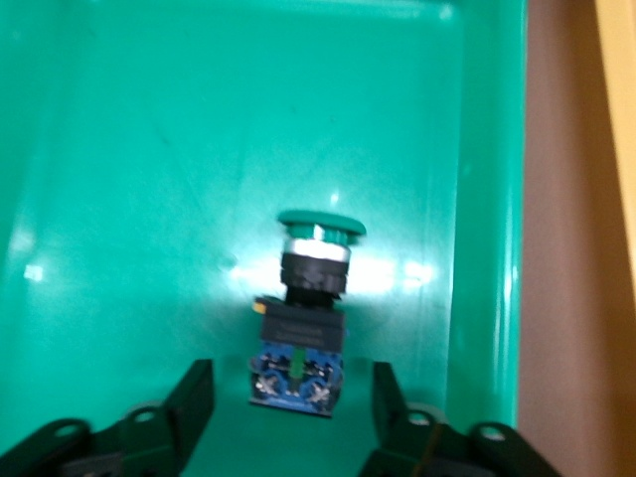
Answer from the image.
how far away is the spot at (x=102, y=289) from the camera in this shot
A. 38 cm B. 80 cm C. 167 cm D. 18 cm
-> D
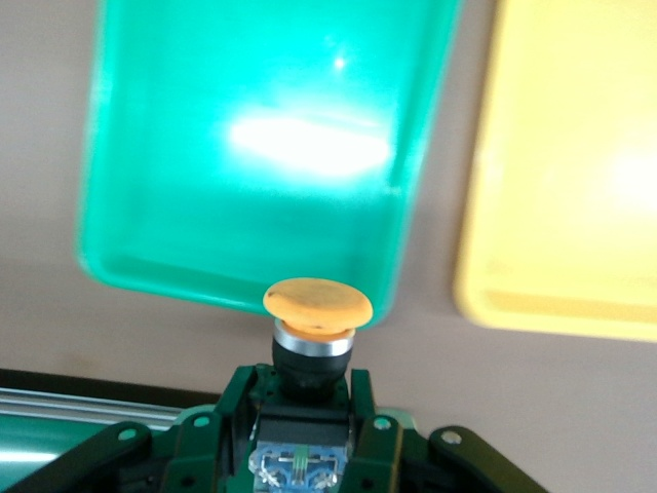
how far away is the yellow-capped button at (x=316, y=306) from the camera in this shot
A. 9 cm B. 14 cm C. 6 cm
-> B
